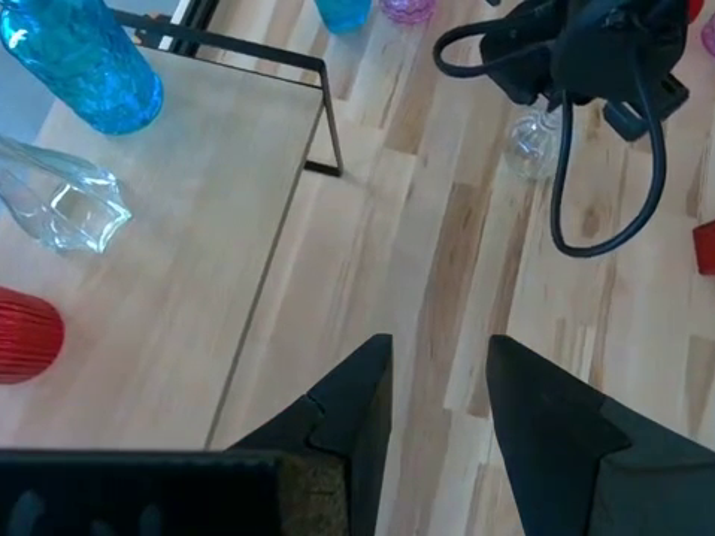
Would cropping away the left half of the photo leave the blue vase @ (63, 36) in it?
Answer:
no
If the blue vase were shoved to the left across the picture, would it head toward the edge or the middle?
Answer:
the edge
